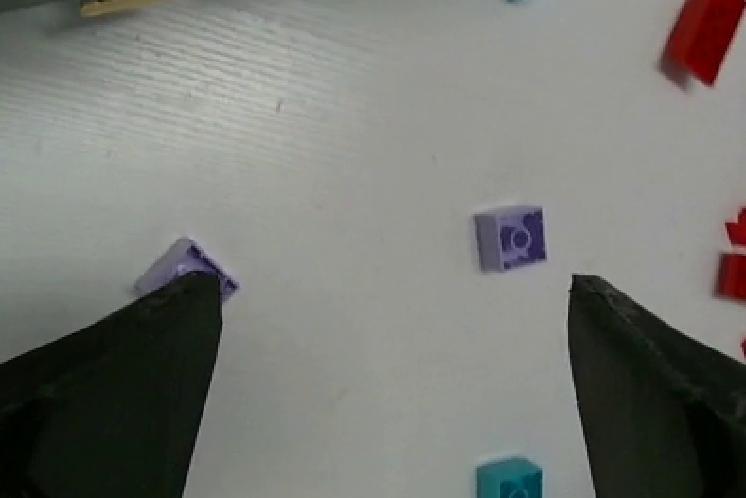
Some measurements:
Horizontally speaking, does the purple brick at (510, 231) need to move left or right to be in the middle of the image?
left
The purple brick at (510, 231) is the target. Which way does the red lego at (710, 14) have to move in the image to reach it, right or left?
left
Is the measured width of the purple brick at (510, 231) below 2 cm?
no
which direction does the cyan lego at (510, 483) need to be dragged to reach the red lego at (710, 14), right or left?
right
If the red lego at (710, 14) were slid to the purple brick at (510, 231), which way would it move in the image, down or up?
down
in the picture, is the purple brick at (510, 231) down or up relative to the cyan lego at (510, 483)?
up
